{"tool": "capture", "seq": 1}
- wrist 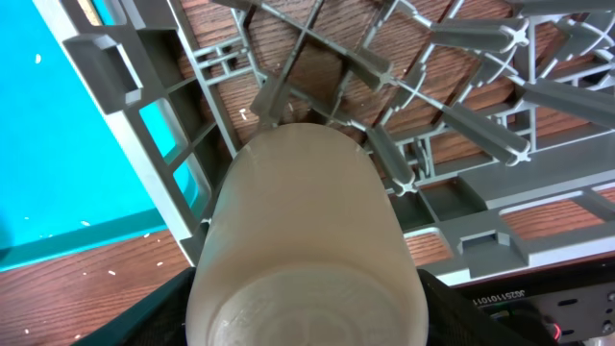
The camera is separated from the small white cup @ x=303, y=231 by 8 centimeters.
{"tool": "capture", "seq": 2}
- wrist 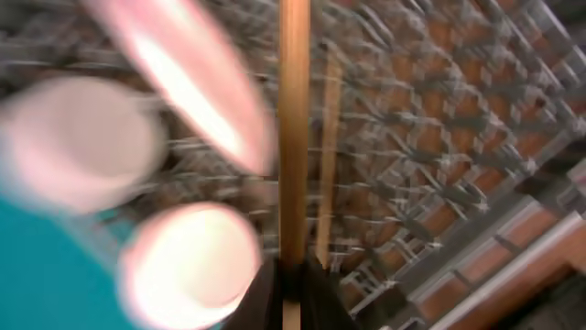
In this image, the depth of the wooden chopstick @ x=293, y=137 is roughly 8 centimeters.
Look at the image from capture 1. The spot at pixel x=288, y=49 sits 20 centimeters from the camera.
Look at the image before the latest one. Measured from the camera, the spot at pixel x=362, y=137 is 22 centimeters away.
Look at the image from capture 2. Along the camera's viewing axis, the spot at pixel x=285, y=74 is 8 centimeters out.
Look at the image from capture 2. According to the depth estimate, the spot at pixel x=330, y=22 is 29 centimeters from the camera.
